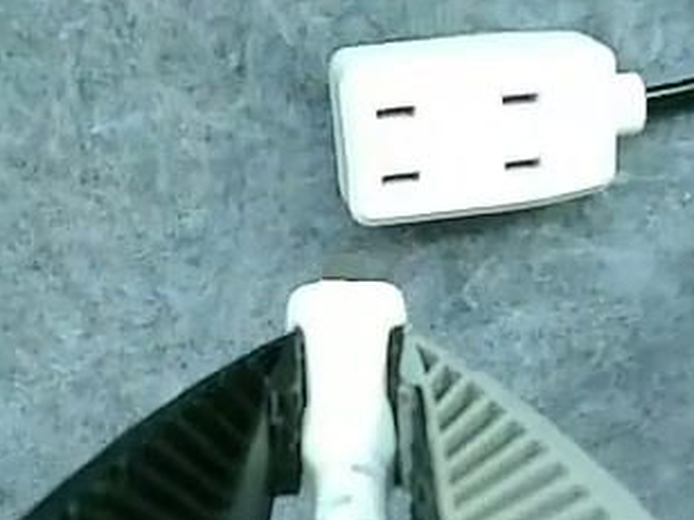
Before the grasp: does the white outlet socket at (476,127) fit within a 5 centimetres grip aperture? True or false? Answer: true
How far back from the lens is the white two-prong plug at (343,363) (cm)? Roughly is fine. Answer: 14
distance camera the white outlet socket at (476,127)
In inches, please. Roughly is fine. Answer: 7
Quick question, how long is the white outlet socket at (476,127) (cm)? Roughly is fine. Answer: 6
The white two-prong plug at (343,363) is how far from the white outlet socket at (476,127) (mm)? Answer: 62
